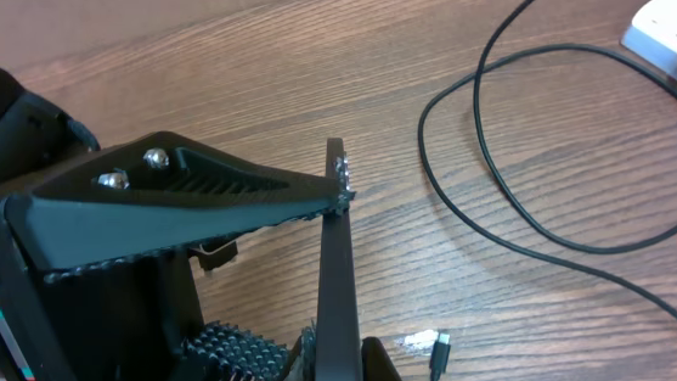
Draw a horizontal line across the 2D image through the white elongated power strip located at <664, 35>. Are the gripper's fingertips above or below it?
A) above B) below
B) below
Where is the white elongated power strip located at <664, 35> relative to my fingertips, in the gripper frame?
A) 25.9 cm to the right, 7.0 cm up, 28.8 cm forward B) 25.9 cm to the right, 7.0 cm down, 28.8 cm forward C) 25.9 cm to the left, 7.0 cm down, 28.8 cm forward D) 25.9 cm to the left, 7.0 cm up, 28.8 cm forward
A) 25.9 cm to the right, 7.0 cm up, 28.8 cm forward
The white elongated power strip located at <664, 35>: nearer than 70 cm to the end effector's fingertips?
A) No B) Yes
B) Yes
